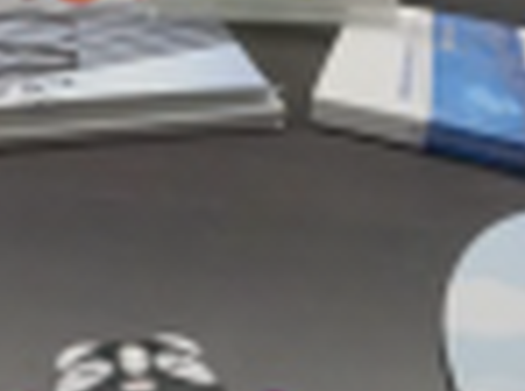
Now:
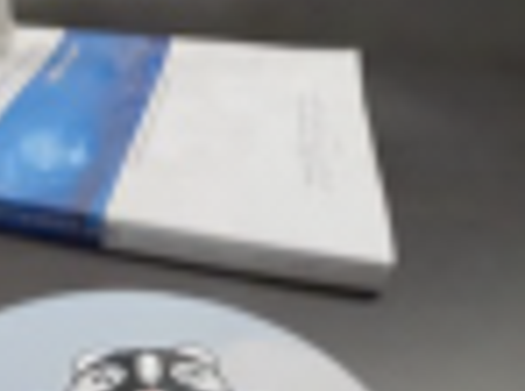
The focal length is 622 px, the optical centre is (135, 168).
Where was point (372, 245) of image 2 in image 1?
out of view
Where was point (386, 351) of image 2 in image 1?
out of view
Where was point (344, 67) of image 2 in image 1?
out of view
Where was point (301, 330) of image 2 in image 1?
out of view
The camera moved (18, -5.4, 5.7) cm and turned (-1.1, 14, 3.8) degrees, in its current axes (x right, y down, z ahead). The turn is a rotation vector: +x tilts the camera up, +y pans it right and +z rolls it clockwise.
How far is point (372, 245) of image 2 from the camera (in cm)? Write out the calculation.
Match in image 1: out of view, so can't triangulate
Depth by eye ≈ 29.1 cm
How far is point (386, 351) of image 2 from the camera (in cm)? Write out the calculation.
Match in image 1: out of view, so can't triangulate
Depth by eye ≈ 25.8 cm
